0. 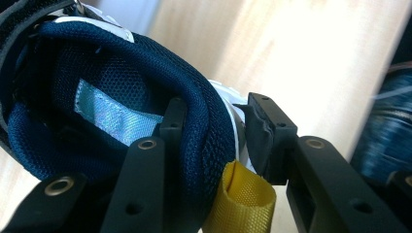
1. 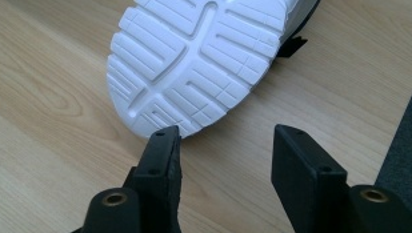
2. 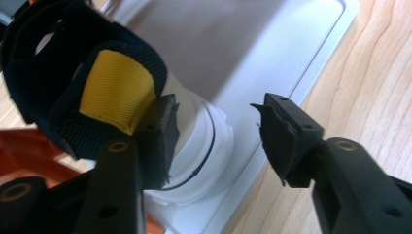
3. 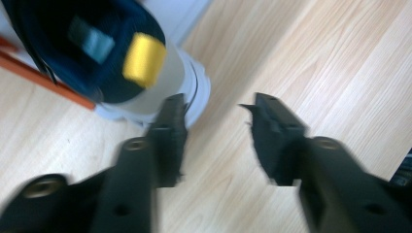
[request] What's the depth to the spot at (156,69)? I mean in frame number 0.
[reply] 9.7 cm
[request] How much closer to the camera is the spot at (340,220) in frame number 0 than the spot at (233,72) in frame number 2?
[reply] 13.2 cm
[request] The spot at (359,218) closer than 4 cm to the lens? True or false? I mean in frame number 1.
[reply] false
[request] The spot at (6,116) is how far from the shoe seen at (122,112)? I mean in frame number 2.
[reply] 24.9 cm
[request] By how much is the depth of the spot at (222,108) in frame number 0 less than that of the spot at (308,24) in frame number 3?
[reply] 12.5 cm
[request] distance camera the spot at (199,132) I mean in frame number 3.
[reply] 21.5 cm
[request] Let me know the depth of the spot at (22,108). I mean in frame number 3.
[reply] 22.5 cm
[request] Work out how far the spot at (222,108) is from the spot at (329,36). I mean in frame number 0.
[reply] 19.8 cm
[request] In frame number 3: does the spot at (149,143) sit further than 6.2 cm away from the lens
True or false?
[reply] true
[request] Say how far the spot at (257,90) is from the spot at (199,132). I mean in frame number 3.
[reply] 7.3 cm
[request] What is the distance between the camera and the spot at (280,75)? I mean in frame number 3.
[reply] 21.7 cm
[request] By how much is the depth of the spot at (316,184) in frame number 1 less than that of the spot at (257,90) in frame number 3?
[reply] 14.4 cm
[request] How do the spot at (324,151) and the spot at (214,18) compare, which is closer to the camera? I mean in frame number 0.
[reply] the spot at (324,151)
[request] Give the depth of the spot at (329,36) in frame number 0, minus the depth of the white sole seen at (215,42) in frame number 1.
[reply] 5.0 cm
